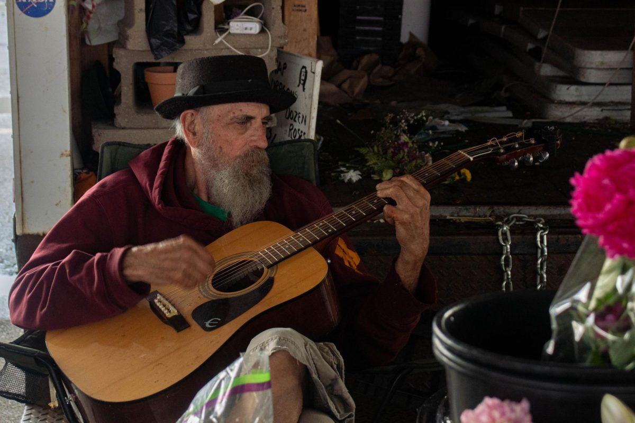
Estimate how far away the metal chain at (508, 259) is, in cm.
363.9
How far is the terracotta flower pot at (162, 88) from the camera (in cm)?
441.4
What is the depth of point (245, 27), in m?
4.375
